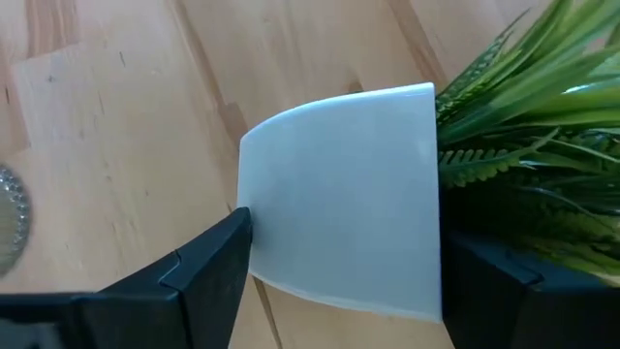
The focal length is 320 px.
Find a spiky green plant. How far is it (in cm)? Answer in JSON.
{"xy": [524, 145], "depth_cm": 7.9}
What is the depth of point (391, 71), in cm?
14.5
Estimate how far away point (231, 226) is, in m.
0.090
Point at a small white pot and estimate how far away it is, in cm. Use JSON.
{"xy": [338, 213], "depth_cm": 8.1}
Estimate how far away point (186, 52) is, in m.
0.145
